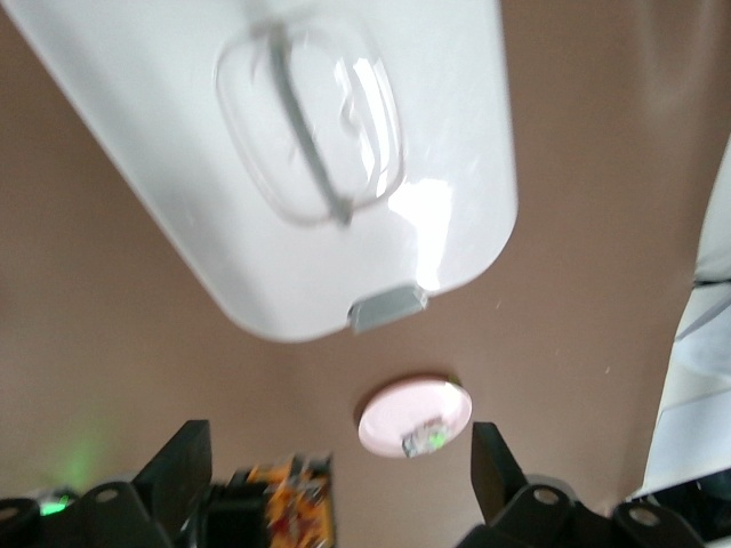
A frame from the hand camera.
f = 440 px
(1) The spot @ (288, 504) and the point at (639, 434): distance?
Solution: Around 96.2 cm
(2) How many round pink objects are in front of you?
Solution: Just one.
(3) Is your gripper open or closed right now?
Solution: It's open.
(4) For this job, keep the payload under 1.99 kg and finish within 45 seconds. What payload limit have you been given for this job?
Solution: The payload must stay under 1.99 kg.
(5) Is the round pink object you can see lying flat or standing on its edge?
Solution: The round pink object is lying flat on the brown surface.
